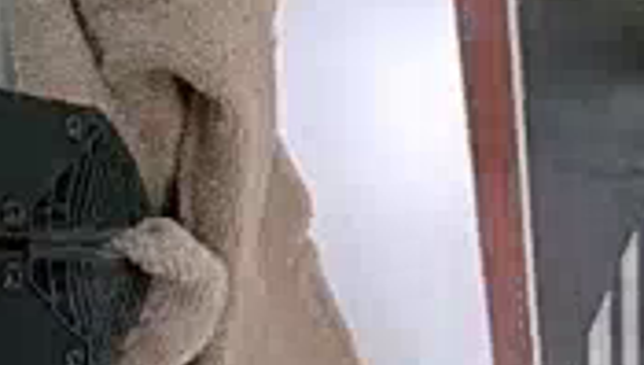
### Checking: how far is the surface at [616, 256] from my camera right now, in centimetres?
Maybe 489.3 cm.

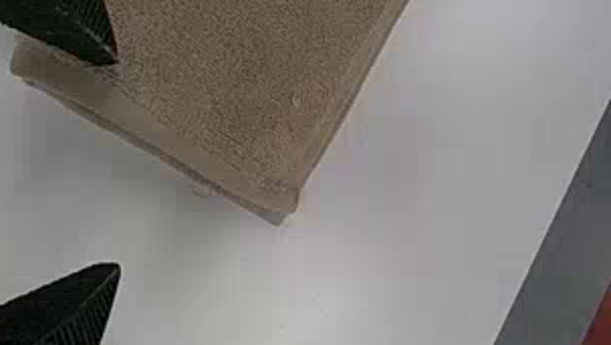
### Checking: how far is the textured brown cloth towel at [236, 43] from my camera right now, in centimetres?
Maybe 22.4 cm.

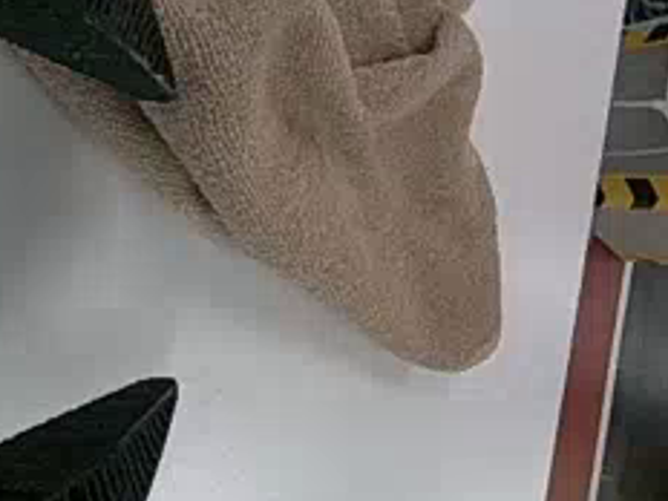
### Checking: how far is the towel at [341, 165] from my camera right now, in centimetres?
Maybe 27.0 cm.

